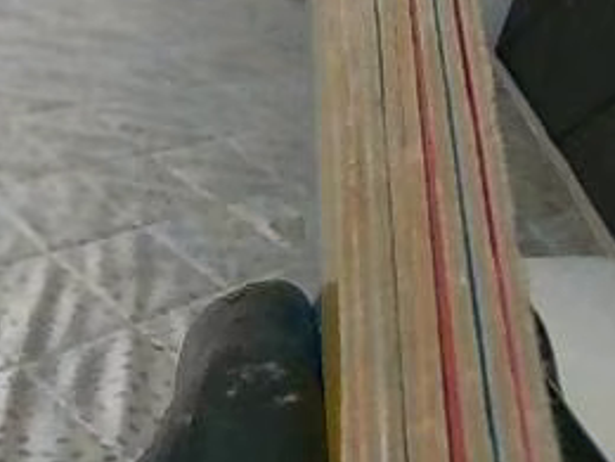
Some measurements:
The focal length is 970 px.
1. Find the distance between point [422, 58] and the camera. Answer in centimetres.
~9.3cm
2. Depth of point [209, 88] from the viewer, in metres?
~1.033m
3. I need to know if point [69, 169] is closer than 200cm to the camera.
Yes
